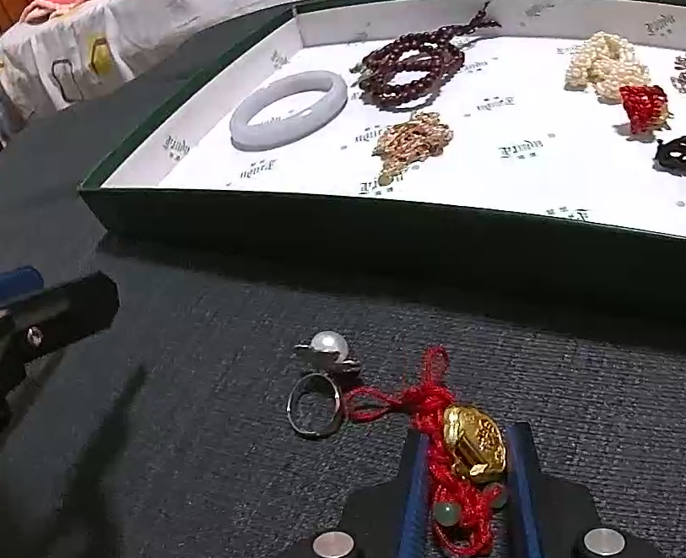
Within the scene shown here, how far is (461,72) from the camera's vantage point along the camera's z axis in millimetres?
262

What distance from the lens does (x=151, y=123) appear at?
270 millimetres

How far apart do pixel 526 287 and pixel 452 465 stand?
57mm

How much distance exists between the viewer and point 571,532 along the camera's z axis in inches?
2.89

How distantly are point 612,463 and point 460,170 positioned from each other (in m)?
0.13

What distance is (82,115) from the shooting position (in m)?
0.47

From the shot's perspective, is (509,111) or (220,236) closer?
(220,236)

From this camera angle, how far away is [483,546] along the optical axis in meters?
0.10

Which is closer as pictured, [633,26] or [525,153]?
[525,153]

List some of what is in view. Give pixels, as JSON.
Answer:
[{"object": "pearl ring", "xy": [317, 399]}]

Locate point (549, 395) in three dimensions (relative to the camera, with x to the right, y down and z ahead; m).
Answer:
(0.054, 0.031, 0.126)

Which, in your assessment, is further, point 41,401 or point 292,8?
point 292,8

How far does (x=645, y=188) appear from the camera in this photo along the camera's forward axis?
16.3 cm

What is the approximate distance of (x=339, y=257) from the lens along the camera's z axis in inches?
6.84

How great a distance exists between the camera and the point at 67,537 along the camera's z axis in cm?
14.6

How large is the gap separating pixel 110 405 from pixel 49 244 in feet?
0.54

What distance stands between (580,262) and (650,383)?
38 millimetres

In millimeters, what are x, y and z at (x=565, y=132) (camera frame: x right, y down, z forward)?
(91, -64, 199)
